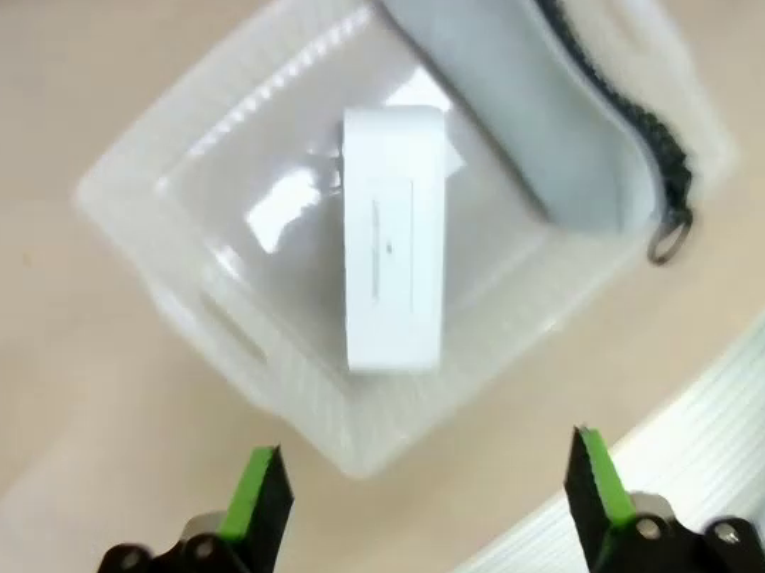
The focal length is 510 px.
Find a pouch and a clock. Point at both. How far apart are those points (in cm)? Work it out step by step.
Pouch: pixel (527, 105), depth ~ 24.5 cm
Clock: pixel (393, 233), depth ~ 23.1 cm
Difference in the image plane ~ 9.9 cm
Depth difference = 24.5 - 23.1 = 1.4 cm
Distance = sqrt(difference in the image plane**2 + depth difference**2) = sqrt(9.9**2 + 1.4**2) = 10.0 cm
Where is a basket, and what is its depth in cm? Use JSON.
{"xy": [145, 219], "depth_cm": 25.2}
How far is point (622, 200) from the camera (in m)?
0.25
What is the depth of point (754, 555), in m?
0.08
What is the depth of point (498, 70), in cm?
23.9
